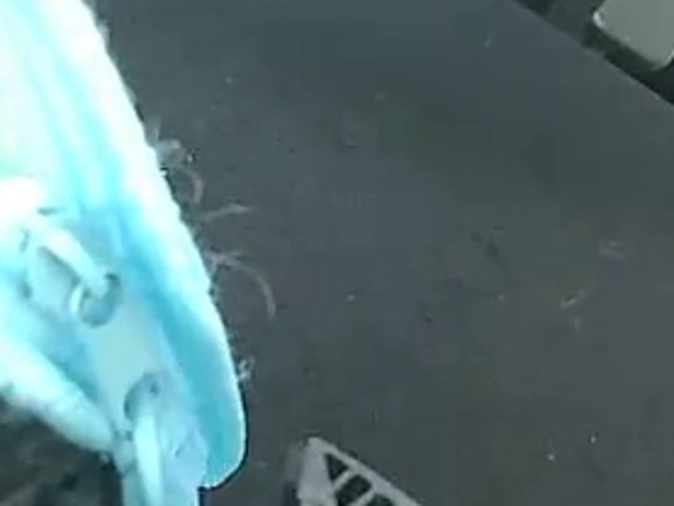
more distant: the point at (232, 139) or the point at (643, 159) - the point at (643, 159)
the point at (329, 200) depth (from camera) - 34.4 cm
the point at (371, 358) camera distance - 31.4 cm
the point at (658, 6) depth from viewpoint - 66.1 cm
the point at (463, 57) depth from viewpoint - 40.8 cm
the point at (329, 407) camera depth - 29.9 cm
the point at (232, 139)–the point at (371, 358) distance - 8.5 cm
